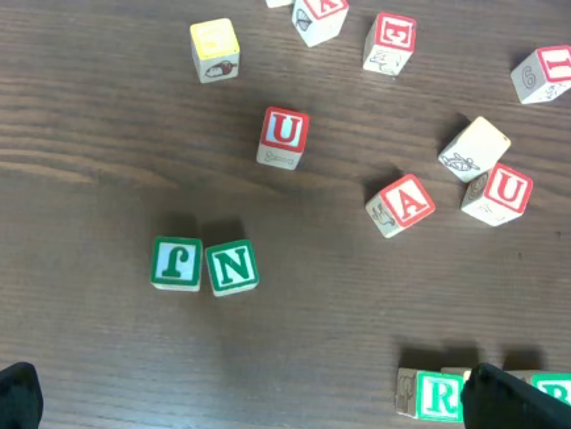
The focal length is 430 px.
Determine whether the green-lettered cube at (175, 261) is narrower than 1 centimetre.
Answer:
Nope
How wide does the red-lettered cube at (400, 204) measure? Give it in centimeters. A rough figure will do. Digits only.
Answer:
4
